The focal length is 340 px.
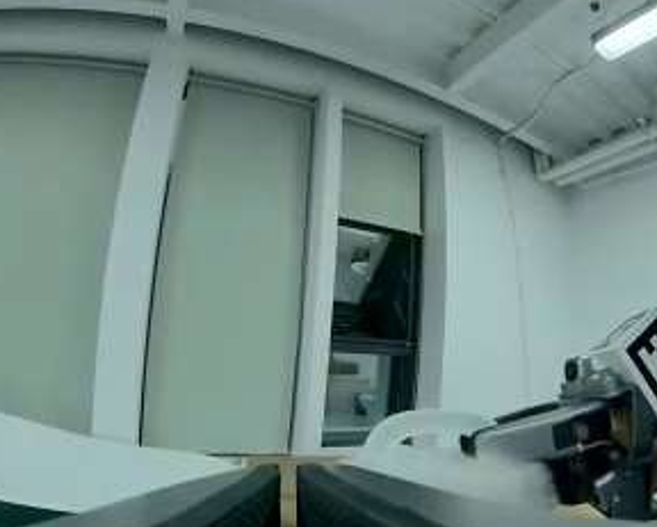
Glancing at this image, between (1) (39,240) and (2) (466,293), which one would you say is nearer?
(1) (39,240)

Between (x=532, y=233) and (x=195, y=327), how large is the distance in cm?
251.0

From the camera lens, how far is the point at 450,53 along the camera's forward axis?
6.675 ft

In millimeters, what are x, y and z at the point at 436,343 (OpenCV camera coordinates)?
(681, 486, 2085)

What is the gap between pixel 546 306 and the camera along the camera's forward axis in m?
2.488

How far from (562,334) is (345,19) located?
273.0 cm

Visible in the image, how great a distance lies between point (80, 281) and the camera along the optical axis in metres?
1.417

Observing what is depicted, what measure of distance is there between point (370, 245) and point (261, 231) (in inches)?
30.14

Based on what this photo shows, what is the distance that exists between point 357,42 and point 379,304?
5.339 ft

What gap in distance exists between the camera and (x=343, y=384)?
204.4 centimetres

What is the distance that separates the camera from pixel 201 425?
1521mm

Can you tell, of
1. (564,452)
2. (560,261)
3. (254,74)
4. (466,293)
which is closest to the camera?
(564,452)

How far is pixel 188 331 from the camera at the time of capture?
1.590m

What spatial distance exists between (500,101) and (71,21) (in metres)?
2.794

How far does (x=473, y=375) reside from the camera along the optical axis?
81.64 inches

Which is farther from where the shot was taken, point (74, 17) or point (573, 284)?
point (573, 284)

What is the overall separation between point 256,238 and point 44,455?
1.469 metres

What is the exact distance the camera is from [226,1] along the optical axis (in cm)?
159.9

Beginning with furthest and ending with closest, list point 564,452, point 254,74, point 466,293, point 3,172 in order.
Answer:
point 466,293
point 254,74
point 3,172
point 564,452

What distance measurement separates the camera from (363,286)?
2.228 metres

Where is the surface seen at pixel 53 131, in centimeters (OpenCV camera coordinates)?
(-143.6, -75.7, 145.6)

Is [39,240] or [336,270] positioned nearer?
[39,240]

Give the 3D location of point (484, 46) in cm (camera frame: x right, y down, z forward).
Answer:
(93.4, -127.4, 182.4)
